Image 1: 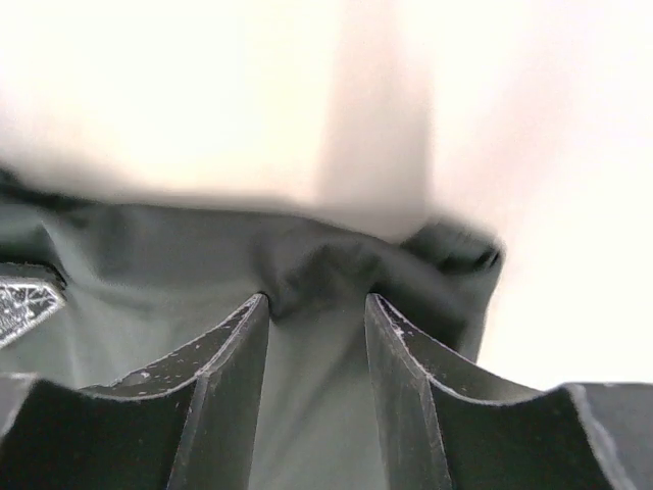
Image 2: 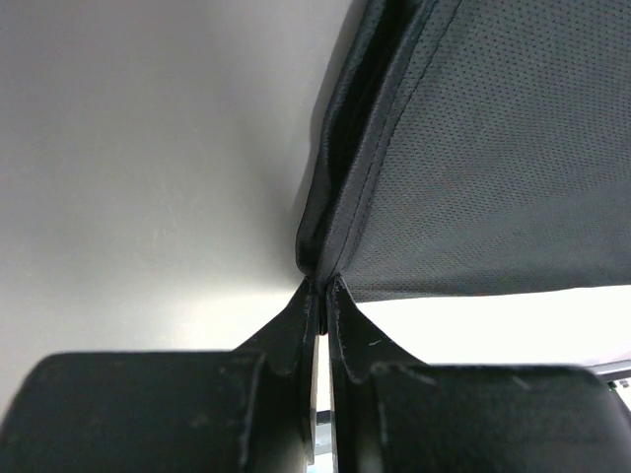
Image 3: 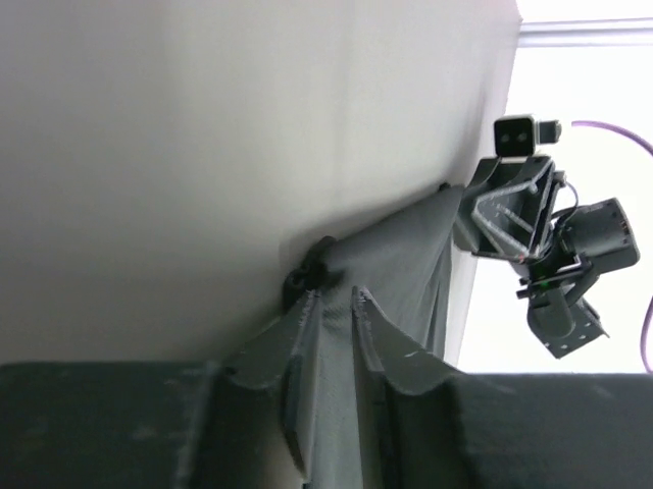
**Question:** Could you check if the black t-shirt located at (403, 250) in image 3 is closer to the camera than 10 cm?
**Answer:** no

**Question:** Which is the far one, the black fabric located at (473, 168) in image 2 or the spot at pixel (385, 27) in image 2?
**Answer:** the black fabric located at (473, 168) in image 2

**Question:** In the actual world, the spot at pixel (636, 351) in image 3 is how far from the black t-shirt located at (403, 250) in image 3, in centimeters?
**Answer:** 66.9 cm

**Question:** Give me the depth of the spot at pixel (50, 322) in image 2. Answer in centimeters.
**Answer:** 13.3 cm

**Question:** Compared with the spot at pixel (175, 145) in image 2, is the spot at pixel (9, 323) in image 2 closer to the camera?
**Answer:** no

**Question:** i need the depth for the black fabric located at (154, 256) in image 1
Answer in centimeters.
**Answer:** 17.3 cm

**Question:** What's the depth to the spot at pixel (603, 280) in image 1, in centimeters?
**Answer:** 14.7 cm

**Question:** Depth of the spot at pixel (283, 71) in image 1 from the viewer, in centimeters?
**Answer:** 15.0 cm

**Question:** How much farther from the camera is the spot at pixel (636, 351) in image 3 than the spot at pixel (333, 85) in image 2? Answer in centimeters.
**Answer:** 57.8 cm

